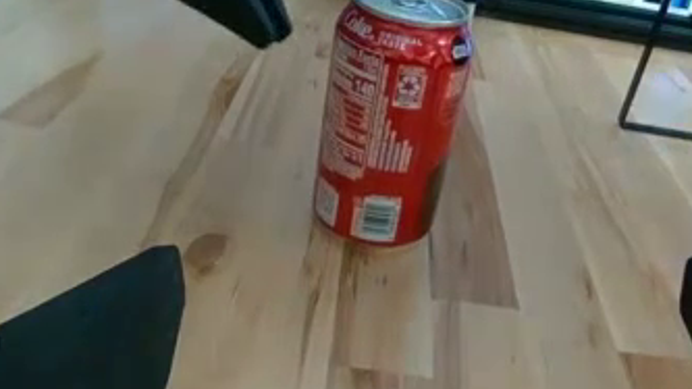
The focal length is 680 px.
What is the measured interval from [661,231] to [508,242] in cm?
10.7

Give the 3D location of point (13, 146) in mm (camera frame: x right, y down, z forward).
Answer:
(-185, -27, 384)

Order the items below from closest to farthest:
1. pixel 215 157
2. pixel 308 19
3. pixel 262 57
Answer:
1. pixel 215 157
2. pixel 262 57
3. pixel 308 19

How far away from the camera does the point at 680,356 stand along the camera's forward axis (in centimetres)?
31.3

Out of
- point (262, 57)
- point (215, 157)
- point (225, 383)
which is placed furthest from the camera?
point (262, 57)

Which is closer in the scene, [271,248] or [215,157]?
[271,248]

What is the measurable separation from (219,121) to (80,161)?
9.2 cm

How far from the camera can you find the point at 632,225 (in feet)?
1.326

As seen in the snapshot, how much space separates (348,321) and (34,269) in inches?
5.55

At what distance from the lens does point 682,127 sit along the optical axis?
21.11 inches

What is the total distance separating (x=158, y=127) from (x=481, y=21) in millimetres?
399

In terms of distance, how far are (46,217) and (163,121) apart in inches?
4.43

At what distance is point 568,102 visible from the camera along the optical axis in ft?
1.793

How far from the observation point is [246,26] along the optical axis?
0.337 m

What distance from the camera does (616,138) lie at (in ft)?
1.647

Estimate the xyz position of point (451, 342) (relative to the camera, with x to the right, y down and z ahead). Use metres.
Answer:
(0.048, 0.066, 0.304)

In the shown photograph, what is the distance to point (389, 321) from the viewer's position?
309 millimetres

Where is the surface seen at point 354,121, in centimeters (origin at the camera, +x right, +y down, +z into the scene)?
(0.4, -3.4, 31.5)

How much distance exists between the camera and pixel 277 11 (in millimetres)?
348

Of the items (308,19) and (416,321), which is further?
(308,19)

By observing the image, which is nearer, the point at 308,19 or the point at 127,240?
the point at 127,240

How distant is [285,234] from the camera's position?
0.353 metres

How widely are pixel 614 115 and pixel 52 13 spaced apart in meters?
0.463
